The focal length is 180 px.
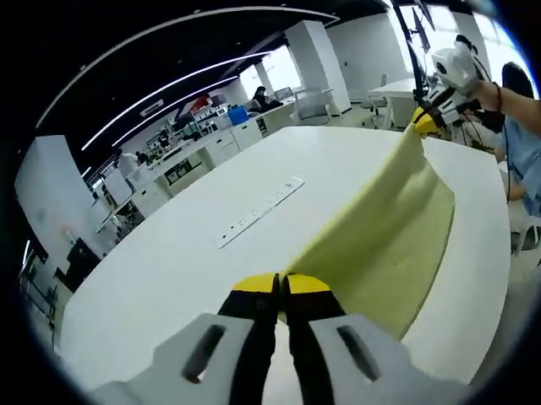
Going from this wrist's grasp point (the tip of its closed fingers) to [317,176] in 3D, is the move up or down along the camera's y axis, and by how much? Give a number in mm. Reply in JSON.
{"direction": "up", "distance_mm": 116}

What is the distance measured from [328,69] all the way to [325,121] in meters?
2.408

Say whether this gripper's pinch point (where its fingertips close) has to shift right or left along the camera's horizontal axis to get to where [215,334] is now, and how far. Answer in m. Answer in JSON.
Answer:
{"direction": "left", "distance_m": 0.021}

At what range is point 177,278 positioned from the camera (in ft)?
1.175

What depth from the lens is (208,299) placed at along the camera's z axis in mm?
291

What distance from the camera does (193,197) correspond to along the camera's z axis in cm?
71.5

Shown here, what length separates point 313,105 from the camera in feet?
8.177

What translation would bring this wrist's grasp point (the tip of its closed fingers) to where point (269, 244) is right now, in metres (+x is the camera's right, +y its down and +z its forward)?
(-0.017, 0.043, 0.238)

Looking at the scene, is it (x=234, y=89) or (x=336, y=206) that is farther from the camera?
(x=234, y=89)

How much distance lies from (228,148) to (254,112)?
29.71 inches

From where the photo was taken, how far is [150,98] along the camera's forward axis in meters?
3.605

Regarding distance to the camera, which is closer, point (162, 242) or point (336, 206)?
point (336, 206)

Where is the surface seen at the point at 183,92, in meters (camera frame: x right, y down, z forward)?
(-3.431, -3.846, 4.896)

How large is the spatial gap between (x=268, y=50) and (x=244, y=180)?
6076 millimetres

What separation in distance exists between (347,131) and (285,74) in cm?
539.9

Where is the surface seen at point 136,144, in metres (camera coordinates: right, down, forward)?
(-5.073, -1.954, 4.662)

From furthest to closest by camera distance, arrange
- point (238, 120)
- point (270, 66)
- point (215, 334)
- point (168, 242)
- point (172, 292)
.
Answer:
point (270, 66)
point (238, 120)
point (168, 242)
point (172, 292)
point (215, 334)

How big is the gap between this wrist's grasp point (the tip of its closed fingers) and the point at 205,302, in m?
0.261

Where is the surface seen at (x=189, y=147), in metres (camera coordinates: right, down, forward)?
(-1.429, -0.840, 2.543)

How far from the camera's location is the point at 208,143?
2.053m

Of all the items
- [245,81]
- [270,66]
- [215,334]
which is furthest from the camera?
[245,81]

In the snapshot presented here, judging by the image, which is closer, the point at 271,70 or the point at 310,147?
the point at 310,147

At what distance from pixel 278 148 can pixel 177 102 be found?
258.64 inches

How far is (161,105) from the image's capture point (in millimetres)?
4480

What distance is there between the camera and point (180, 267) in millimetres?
388

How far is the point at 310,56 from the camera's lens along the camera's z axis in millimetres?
3336

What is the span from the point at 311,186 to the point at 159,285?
499 millimetres
